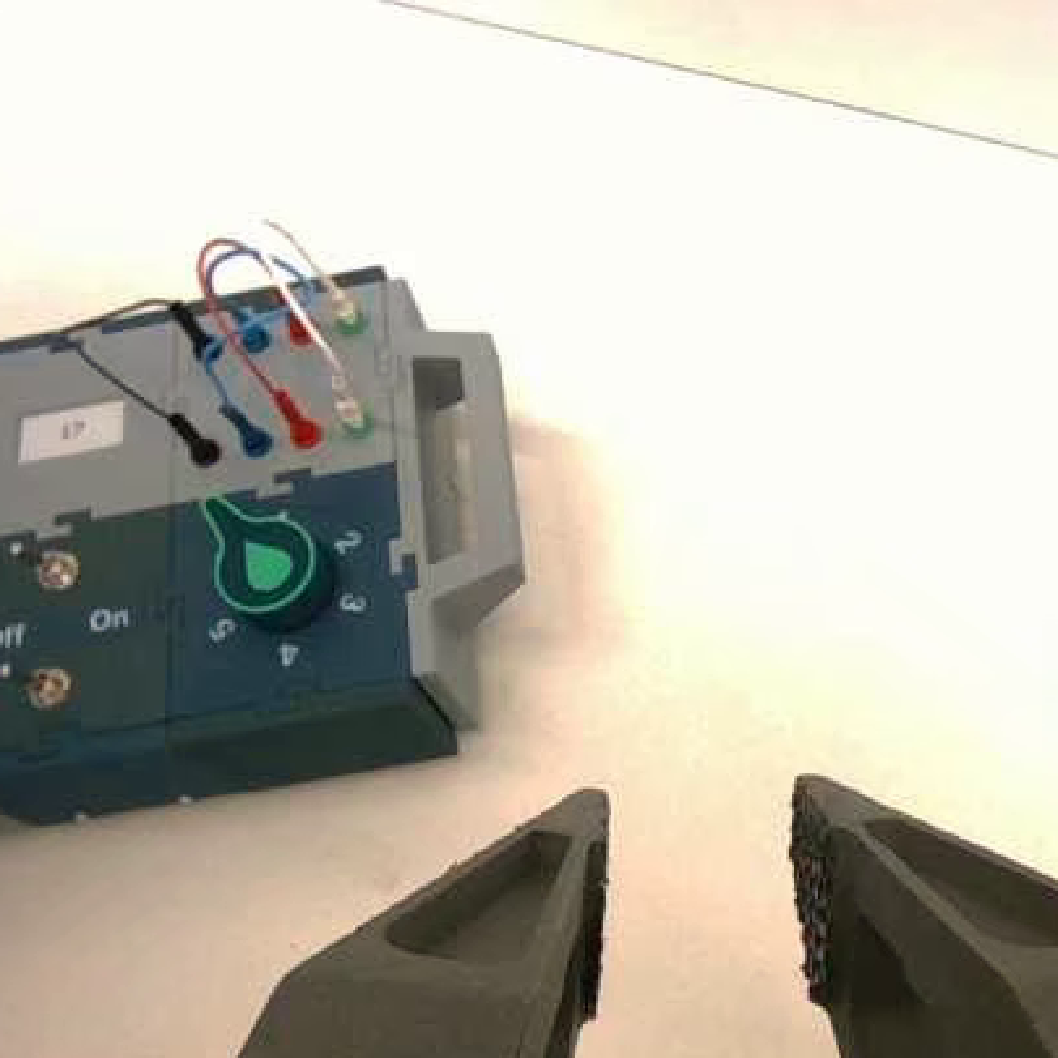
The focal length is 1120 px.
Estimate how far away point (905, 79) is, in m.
0.615
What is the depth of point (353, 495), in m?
0.463
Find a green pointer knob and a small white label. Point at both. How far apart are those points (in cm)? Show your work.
Green pointer knob: pixel (272, 560), depth ≈ 43.7 cm
Small white label: pixel (64, 432), depth ≈ 49.7 cm
Offset across the image ≈ 13.0 cm
Depth offset = 49.7 − 43.7 = 6.0 cm
Total distance = √(offset across the image² + depth offset²) = √(13.0² + 6.0²) = 14.3 cm
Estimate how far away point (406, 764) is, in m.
0.501
